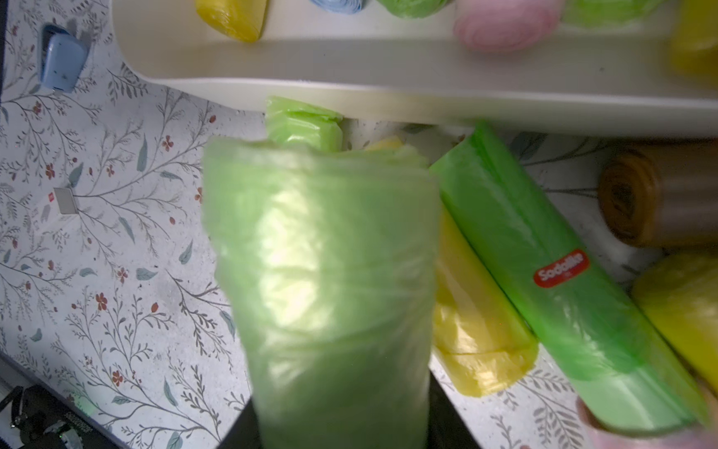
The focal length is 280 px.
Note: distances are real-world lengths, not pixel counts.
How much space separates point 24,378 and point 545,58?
0.63m

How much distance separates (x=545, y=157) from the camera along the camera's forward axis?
6.48 inches

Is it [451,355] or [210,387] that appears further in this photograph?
[210,387]

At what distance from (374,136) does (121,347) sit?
330 millimetres

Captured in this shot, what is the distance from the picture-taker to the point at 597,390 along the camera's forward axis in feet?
0.43

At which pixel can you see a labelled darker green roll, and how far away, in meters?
(557,279), 0.131 meters

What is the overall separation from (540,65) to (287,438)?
201 mm

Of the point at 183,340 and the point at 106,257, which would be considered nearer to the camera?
the point at 183,340

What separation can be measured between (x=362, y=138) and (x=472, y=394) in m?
0.16

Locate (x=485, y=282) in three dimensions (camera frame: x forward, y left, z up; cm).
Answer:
(14.5, -6.4, -2.7)

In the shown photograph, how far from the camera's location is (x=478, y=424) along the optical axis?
184mm

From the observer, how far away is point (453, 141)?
180 millimetres

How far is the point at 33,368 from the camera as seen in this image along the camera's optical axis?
13.62 inches

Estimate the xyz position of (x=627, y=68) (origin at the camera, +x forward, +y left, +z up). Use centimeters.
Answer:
(14.6, -14.1, 7.7)

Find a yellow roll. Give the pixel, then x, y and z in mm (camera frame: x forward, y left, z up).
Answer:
(472,323), at (139, -56, -45)

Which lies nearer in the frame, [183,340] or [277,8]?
[277,8]

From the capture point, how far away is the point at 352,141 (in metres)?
0.20

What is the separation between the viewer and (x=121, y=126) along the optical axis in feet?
0.91

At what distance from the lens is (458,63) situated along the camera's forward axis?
0.574 feet
